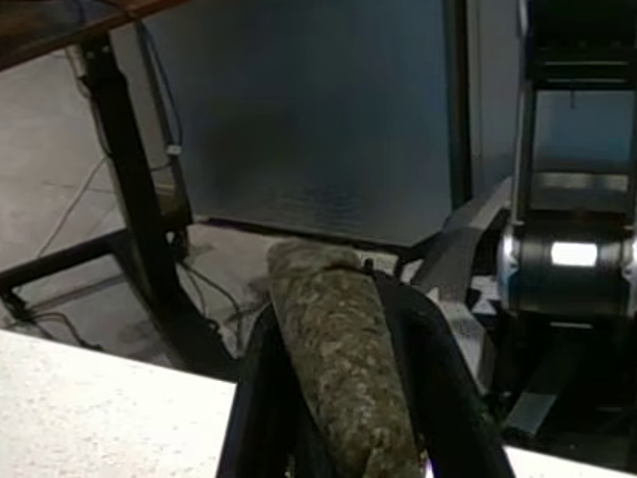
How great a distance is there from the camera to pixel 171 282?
6.026 ft

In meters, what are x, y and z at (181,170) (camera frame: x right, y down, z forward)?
(-0.286, -0.136, 2.066)

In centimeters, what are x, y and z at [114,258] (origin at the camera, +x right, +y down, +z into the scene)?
(-41.7, 4.3, 201.7)

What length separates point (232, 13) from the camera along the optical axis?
5.760 feet

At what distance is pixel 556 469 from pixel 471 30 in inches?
45.59

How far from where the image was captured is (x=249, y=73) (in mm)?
1832

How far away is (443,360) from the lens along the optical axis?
0.369 ft

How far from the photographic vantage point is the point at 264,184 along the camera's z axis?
6.606 feet

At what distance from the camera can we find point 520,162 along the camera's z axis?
1290 millimetres

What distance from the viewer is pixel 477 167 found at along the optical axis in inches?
70.38

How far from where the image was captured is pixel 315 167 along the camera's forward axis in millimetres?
1928

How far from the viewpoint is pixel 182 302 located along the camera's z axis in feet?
6.077

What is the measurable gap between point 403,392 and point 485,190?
5.615ft

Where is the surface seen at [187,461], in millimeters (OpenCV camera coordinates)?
(-82, 139, 605)

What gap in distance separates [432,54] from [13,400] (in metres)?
1.144
